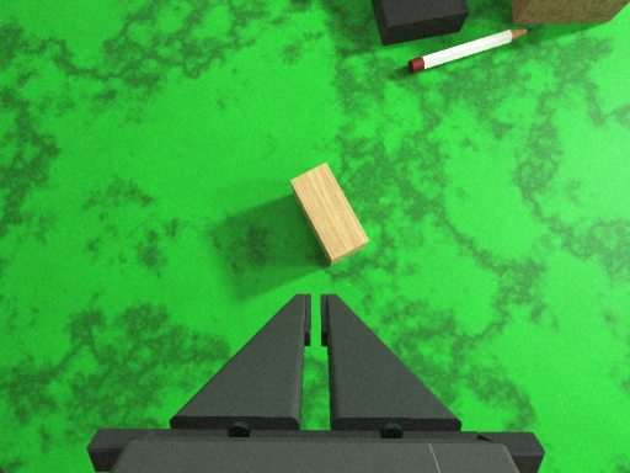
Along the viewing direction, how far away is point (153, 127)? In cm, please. It's roughly 28.6 cm from the lens.
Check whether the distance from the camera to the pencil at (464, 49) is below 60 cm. yes
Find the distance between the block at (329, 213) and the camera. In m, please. I'd say 0.230 m.
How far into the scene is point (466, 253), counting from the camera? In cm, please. 26.2 cm.
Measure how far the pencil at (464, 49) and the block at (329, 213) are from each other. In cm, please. Roughly 17.9 cm.
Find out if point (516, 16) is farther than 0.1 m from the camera yes
